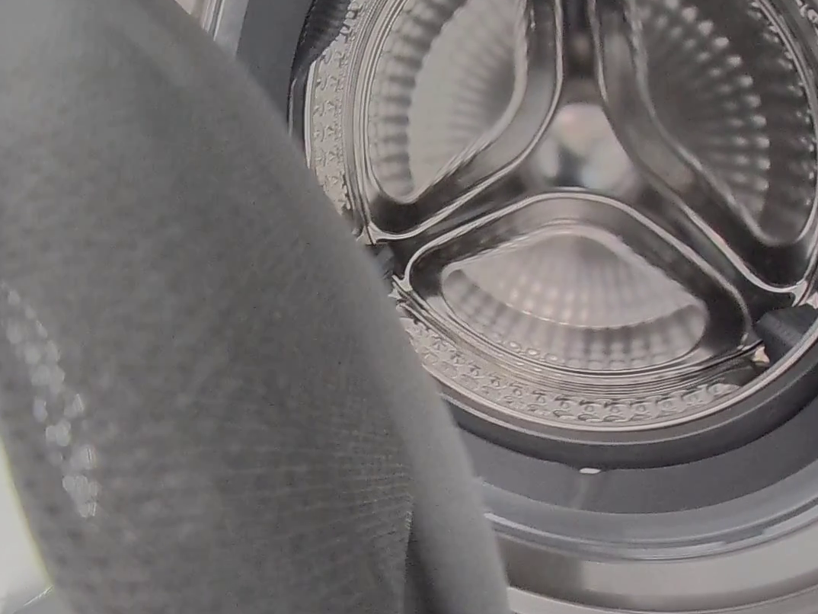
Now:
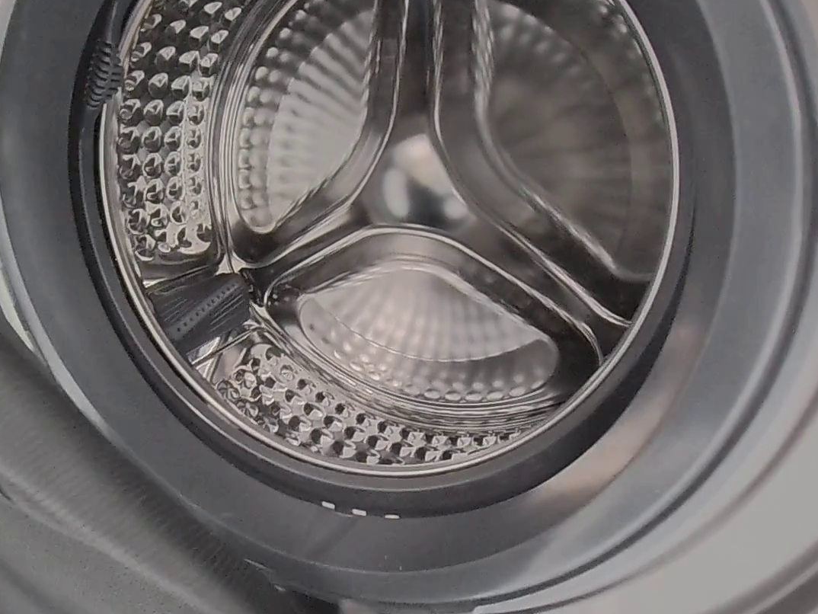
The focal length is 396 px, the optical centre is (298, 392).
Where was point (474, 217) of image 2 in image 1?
[636, 183]
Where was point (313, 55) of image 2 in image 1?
[447, 27]
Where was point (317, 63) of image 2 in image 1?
[454, 34]
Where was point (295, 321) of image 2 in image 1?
[438, 292]
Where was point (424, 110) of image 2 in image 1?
[585, 75]
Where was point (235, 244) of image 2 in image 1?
[374, 216]
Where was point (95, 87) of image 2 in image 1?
[323, 26]
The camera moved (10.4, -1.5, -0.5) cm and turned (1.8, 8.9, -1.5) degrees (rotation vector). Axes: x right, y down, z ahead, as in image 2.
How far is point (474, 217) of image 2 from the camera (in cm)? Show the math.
Same point in image 1: (636, 183)
Lens distortion: too large to triangulate
Depth: about 31.1 cm
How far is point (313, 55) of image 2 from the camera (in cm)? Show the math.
Same point in image 1: (447, 27)
Lens distortion: too large to triangulate
Depth: about 33.1 cm
